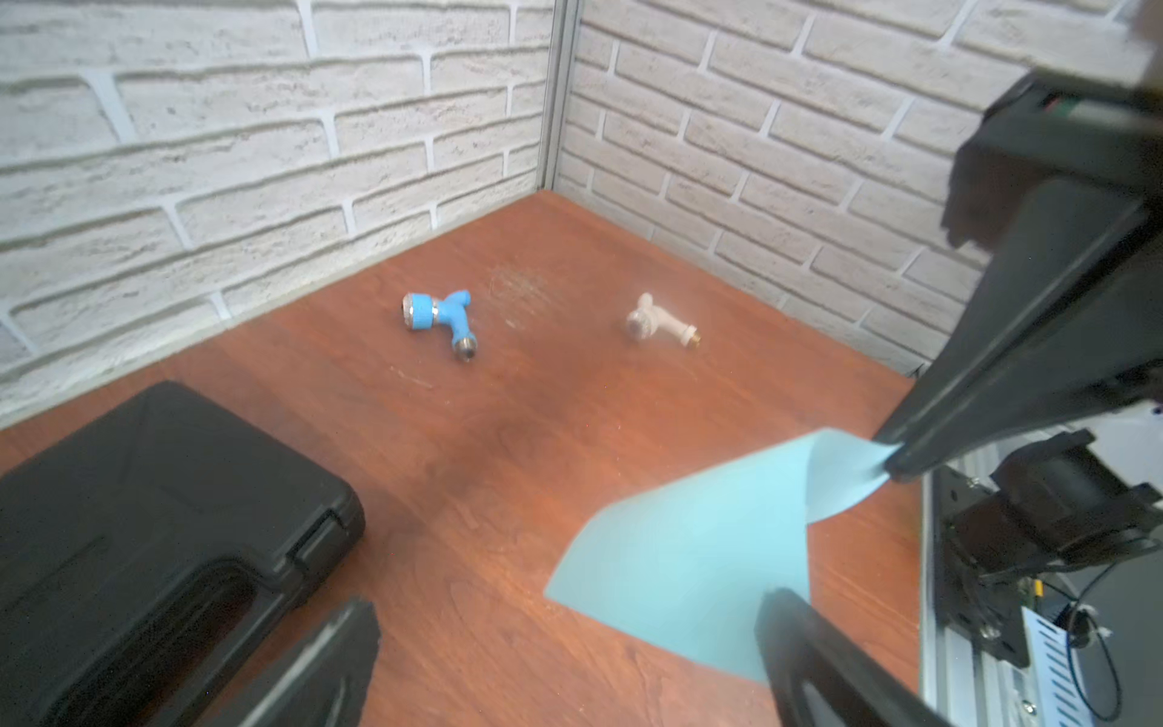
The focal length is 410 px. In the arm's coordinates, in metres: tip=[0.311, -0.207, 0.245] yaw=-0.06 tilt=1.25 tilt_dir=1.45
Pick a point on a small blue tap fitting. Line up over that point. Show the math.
Small blue tap fitting: at (426, 311)
Going straight down, the gripper lands at: (504, 726)
Offset right in the picture ≈ -0.131 m
Offset up in the picture ≈ 0.339 m
Picture right, in the arm's axes = (cos(yaw), sin(yaw)) = (cos(-0.06), sin(-0.06)) = (0.998, -0.060)
Picture up, in the arm's axes = (-sin(yaw), cos(yaw)) = (0.060, 0.998)
Move = offset right * picture right + offset up * picture up = -0.131 * (0.998, -0.060) + 0.339 * (0.060, 0.998) = (-0.110, 0.346) m
Target = tip + move = (0.311, -0.207) + (-0.110, 0.346) = (0.201, 0.139) m
Distance to move = sqrt((-0.110)^2 + 0.346^2) = 0.363 m
Already lined up (within 0.02 m)? 0.363 >= 0.02, so no
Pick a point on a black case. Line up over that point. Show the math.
Black case: at (175, 528)
Going straight down, the gripper lands at: (504, 726)
Offset right in the picture ≈ -0.207 m
Offset up in the picture ≈ 0.075 m
Picture right, in the arm's axes = (cos(yaw), sin(yaw)) = (cos(-0.06), sin(-0.06)) = (0.998, -0.060)
Picture up, in the arm's axes = (-sin(yaw), cos(yaw)) = (0.060, 0.998)
Move = offset right * picture right + offset up * picture up = -0.207 * (0.998, -0.060) + 0.075 * (0.060, 0.998) = (-0.202, 0.087) m
Target = tip + move = (0.311, -0.207) + (-0.202, 0.087) = (0.109, -0.120) m
Distance to move = sqrt((-0.202)^2 + 0.087^2) = 0.220 m
Already lined up (within 0.02 m)? 0.220 >= 0.02, so no
